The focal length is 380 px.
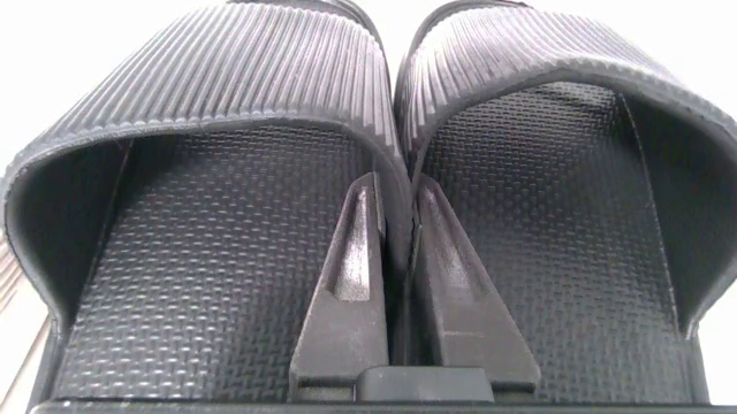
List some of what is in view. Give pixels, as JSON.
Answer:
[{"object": "black slippers", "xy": [232, 265]}]

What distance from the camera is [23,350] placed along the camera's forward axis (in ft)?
0.781

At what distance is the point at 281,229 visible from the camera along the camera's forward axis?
0.137 meters

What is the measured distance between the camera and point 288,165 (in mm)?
154

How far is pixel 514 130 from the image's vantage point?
0.517ft

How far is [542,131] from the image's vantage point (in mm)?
157
